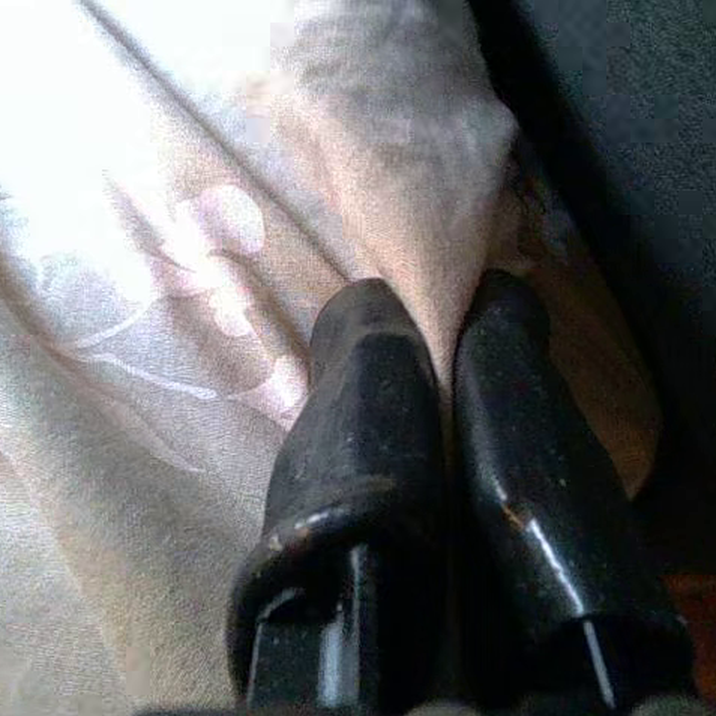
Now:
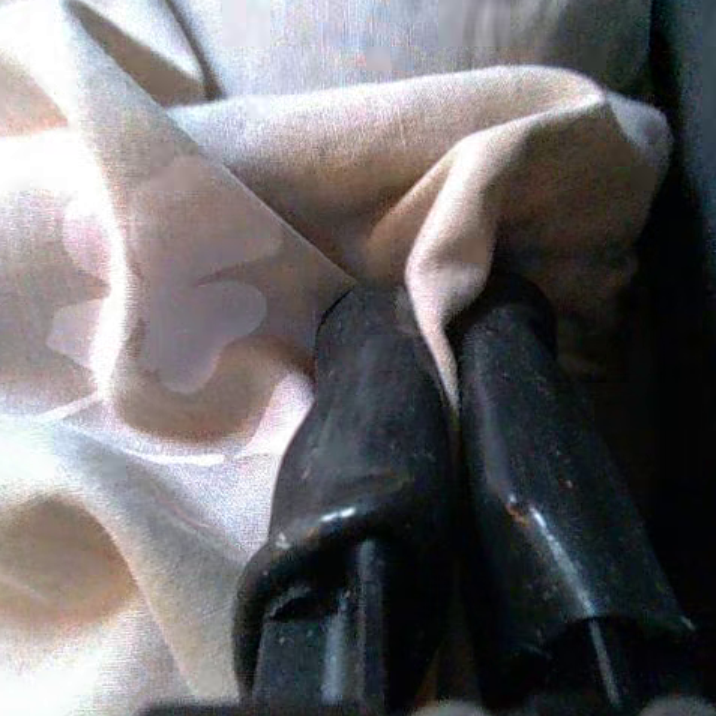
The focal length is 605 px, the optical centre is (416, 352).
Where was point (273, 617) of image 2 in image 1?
on the gripper
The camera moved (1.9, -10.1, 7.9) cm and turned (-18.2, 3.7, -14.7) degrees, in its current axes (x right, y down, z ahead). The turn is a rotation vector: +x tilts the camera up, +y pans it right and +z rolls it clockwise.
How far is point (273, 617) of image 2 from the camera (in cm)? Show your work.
Match in image 1: it moves with the camera, so can't triangulate
Estimated depth ≈ 5.7 cm
